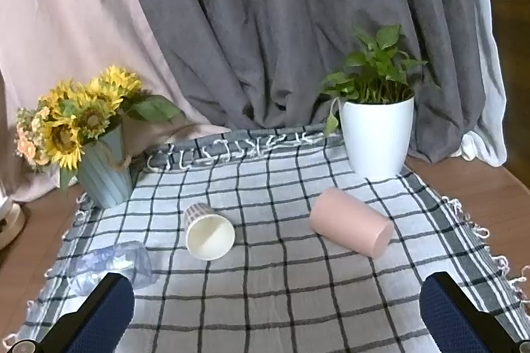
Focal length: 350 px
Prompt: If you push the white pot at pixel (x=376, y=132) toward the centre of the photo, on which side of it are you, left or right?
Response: right

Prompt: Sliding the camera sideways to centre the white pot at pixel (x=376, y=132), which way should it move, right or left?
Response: right

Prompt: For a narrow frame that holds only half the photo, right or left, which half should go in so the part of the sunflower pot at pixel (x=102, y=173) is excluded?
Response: right

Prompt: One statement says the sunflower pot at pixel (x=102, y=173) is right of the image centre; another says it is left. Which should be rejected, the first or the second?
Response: the first

